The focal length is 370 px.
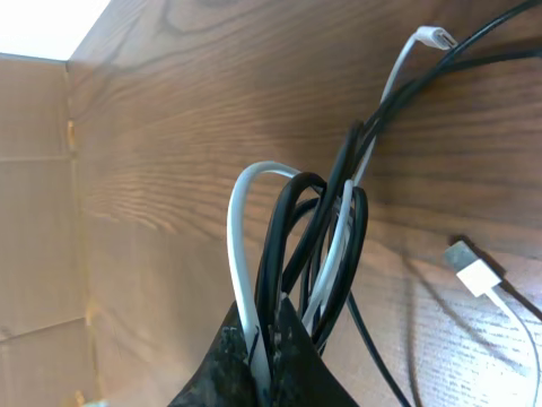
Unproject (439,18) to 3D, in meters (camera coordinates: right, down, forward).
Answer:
(0.087, -0.095, 0.191)

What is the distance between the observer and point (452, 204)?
196mm

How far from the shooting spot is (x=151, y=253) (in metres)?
0.519

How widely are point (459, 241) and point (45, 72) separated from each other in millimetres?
897

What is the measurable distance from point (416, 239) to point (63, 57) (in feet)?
2.788

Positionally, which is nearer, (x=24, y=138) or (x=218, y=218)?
(x=218, y=218)

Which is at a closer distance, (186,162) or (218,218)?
(218,218)

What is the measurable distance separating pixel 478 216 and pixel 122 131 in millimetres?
518

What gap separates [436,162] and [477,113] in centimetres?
3.0

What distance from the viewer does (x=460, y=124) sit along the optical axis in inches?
7.45

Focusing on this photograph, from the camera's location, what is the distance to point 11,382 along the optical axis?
770mm

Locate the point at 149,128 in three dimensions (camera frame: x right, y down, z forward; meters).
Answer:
(-0.164, -0.101, 0.484)

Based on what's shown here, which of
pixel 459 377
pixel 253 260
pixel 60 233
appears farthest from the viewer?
pixel 60 233

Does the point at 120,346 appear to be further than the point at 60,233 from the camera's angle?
No

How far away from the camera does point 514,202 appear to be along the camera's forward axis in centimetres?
17.5

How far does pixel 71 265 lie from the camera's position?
0.831 m

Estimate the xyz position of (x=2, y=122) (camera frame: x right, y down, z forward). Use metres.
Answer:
(-0.567, -0.171, 0.738)

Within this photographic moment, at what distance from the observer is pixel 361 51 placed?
227 millimetres

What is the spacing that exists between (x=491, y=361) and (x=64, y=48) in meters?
0.860

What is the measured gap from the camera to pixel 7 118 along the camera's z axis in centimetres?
74.2

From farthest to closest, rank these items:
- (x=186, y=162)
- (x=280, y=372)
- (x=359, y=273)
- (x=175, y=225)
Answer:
(x=175, y=225)
(x=186, y=162)
(x=359, y=273)
(x=280, y=372)

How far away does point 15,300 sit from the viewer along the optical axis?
763 mm
